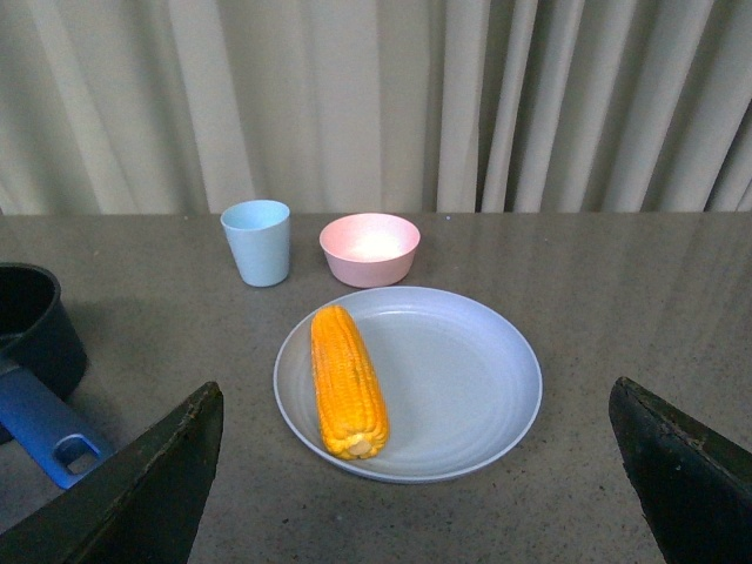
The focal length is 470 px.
- Would the pot handle get closer to the centre if the camera's view shifted left?
- yes
- If this photo were mirrored horizontally, would the pot handle appear to the right or left of the corn?
- right
